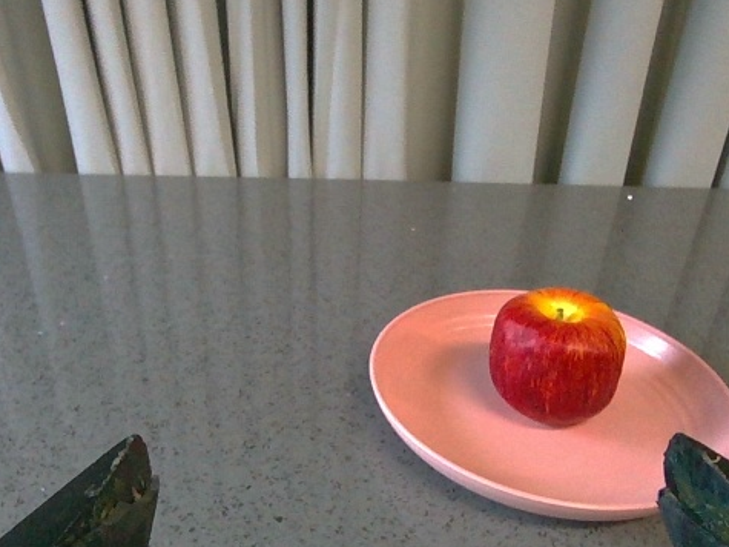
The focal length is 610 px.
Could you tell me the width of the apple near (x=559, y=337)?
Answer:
Roughly 6.6 cm
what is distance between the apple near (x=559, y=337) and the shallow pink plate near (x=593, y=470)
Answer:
Roughly 7.2 cm
